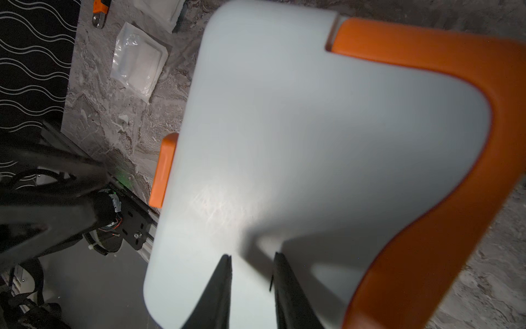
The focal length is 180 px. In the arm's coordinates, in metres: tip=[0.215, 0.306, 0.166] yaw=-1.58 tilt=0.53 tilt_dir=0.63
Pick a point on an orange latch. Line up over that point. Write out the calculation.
Orange latch: at (168, 144)
Going straight down, the gripper lands at: (257, 263)
Error right in the picture ~ -0.072 m
Error up in the picture ~ 0.059 m
Picture right, in the arm's axes = (cos(yaw), sin(yaw)) = (cos(-1.58), sin(-1.58)) = (-0.009, -1.000)
Picture up, in the arm's axes = (-sin(yaw), cos(yaw)) = (1.000, -0.009)
Move = error right * picture right + error up * picture up = -0.072 * (-0.009, -1.000) + 0.059 * (1.000, -0.009) = (0.060, 0.071) m
Target = tip + move = (0.215, 0.306) + (0.060, 0.071) = (0.275, 0.377) m
Length of the move = sqrt(0.060**2 + 0.071**2) = 0.093 m
Lined up before the move (within 0.02 m)? 0.093 >= 0.02, so no
